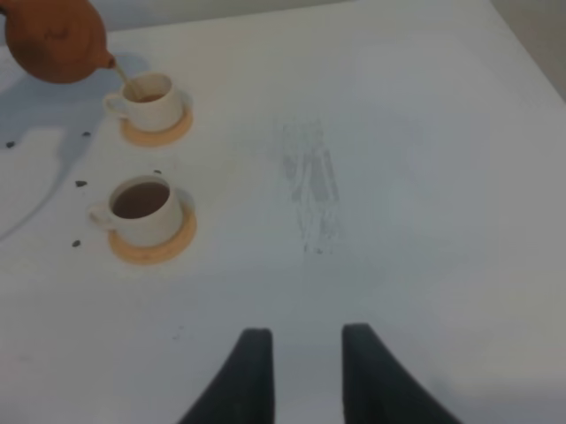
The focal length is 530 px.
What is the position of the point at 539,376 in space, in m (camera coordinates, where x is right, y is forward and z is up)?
(0.048, 0.100, -0.030)

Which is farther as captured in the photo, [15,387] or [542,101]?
[542,101]

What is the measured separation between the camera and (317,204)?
44.8 cm

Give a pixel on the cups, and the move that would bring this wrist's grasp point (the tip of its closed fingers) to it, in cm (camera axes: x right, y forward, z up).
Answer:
(141, 210), offset (-11.5, 30.4, 3.5)

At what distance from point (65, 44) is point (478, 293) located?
0.353 metres

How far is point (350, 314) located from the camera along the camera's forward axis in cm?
37.6

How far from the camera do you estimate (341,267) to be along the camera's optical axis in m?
0.403

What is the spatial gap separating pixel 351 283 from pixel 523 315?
11.7cm

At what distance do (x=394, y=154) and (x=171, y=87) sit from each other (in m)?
0.217

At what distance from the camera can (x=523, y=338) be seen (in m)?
0.105

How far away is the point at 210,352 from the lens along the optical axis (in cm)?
36.6

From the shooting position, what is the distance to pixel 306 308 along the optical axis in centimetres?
38.2

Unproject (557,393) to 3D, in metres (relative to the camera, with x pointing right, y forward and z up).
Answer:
(0.048, 0.094, -0.031)

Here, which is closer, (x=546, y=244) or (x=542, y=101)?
(x=546, y=244)

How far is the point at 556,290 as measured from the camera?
0.376 meters

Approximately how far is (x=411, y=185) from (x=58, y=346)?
0.302 metres

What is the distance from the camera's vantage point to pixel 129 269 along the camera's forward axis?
1.375 ft

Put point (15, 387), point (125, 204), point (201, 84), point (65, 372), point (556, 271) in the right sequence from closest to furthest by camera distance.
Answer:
point (65, 372), point (15, 387), point (556, 271), point (125, 204), point (201, 84)
